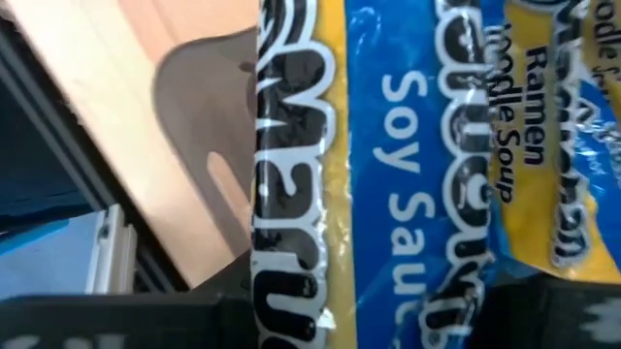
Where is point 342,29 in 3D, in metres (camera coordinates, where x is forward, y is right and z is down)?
(0.062, 0.006, -0.028)

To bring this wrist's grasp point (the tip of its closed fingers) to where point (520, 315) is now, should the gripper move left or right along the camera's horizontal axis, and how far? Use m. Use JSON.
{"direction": "right", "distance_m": 0.019}

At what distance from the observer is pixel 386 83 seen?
61 millimetres

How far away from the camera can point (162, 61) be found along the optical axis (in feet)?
0.669

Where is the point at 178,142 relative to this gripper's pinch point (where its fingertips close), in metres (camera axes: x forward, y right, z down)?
(0.110, -0.102, -0.041)

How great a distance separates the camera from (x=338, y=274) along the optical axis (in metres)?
0.059

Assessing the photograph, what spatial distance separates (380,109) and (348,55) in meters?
0.012

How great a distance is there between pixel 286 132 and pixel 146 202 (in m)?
0.212

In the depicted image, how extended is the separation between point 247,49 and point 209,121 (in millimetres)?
54

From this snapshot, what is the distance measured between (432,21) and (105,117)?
23.3cm

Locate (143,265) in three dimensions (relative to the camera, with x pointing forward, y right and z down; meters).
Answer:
(0.232, -0.124, 0.067)

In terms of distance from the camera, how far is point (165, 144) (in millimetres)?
221

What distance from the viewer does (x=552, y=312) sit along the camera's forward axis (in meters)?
0.038

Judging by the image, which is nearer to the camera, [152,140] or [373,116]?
[373,116]

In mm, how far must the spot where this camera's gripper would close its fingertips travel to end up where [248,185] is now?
124

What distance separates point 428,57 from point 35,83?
26.3cm

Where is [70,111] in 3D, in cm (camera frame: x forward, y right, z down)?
(22.2, -17.1, -4.4)

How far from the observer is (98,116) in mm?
222

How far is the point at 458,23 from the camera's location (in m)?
0.060

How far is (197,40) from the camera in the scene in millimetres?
197

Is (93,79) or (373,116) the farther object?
(93,79)

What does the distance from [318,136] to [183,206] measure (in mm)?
198

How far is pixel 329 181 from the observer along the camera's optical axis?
2.43 inches

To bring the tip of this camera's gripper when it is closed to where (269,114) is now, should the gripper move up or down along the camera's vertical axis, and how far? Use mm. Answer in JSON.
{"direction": "up", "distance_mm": 31}

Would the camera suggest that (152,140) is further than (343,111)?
Yes
